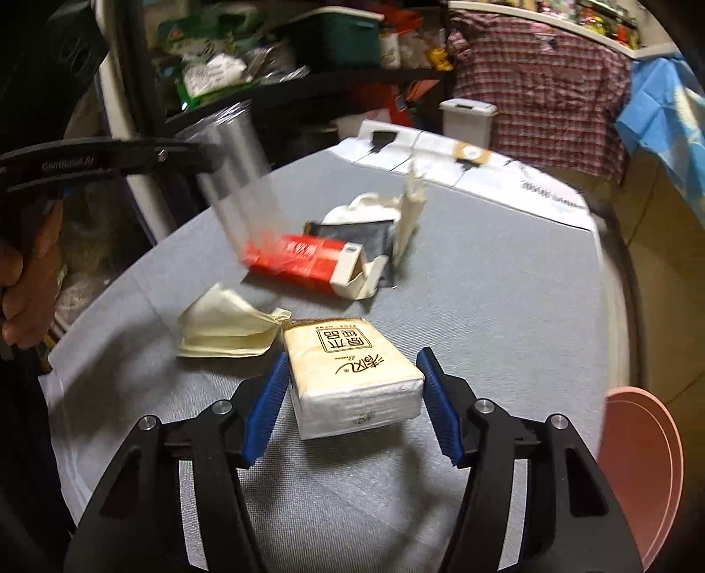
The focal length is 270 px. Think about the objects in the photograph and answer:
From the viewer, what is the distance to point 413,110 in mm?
845

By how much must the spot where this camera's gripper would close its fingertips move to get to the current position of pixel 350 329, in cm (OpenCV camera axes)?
(-0.2, -1.6, 0.9)

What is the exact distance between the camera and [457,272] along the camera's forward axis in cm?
21.8

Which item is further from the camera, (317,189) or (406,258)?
(317,189)

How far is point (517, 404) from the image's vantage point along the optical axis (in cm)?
13.2

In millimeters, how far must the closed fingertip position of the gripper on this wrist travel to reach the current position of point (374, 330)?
21

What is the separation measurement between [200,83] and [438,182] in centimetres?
37.9

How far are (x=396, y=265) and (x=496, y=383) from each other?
0.128 metres

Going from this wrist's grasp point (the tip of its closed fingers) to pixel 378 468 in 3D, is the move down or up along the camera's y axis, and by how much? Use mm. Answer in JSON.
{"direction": "down", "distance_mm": 61}

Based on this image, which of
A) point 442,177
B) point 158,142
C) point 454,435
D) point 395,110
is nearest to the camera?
point 454,435

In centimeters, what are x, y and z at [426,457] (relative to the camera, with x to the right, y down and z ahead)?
(4.1, 9.2, 12.4)

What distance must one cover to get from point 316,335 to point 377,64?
2.437ft

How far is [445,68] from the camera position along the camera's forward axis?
78.3 cm

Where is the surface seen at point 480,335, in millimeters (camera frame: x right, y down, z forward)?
(90, 32, 173)

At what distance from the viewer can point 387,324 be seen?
0.624ft

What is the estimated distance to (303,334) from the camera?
0.439 feet

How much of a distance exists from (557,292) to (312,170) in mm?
353

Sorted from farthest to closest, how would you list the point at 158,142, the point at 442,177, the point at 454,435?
the point at 442,177
the point at 158,142
the point at 454,435

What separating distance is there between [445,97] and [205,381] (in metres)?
1.274

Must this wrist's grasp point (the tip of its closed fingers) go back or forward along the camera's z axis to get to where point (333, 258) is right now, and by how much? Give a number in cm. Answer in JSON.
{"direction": "forward", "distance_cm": 6.8}

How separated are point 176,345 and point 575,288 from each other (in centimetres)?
35.0

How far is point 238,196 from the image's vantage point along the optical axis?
0.146 metres

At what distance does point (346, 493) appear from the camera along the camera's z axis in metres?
0.115

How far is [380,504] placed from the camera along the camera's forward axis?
0.109m

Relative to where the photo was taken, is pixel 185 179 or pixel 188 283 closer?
pixel 188 283

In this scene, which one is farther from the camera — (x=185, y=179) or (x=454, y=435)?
(x=185, y=179)

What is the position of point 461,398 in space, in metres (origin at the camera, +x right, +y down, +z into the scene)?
(0.037, 0.037, 0.081)
